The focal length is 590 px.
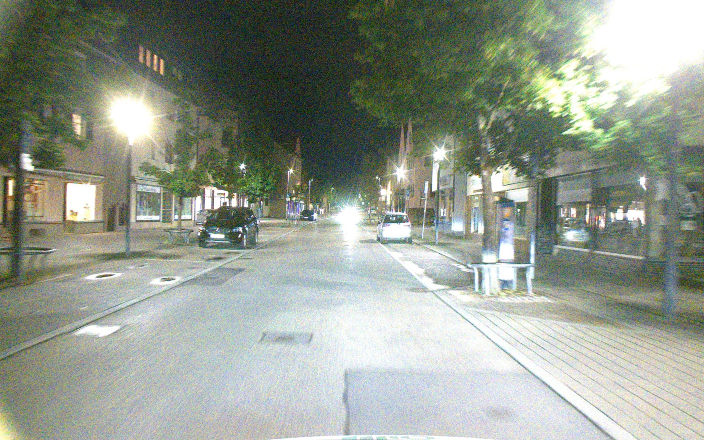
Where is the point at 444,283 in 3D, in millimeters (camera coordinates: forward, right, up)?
(14026, 2052, -1512)

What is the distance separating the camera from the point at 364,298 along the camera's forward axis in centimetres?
1125

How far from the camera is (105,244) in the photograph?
955 inches

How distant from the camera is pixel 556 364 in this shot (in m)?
6.22

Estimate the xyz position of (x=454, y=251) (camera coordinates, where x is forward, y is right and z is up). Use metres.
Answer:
(23.64, 3.85, -1.35)

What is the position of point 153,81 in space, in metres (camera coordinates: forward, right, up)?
(37.58, -12.97, 8.18)

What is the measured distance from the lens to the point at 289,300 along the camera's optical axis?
10942 mm

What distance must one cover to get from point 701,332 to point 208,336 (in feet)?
20.6

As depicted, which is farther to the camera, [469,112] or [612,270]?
[612,270]

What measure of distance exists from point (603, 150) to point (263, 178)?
3735 centimetres

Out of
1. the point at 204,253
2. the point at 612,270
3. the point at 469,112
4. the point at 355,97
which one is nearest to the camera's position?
the point at 469,112

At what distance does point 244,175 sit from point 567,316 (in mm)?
30872

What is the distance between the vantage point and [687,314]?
8786 millimetres

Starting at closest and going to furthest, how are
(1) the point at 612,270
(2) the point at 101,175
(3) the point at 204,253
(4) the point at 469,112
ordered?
(4) the point at 469,112
(1) the point at 612,270
(3) the point at 204,253
(2) the point at 101,175

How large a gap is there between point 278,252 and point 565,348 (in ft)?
58.6

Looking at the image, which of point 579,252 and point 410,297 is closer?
point 410,297

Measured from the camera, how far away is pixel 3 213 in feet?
80.1

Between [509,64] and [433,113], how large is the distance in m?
5.30

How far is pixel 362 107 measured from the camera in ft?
46.2

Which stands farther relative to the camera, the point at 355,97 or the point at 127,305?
the point at 355,97

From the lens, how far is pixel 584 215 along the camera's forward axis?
2055cm

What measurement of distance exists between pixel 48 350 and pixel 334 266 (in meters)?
11.2

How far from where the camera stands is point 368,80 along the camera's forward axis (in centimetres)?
1317
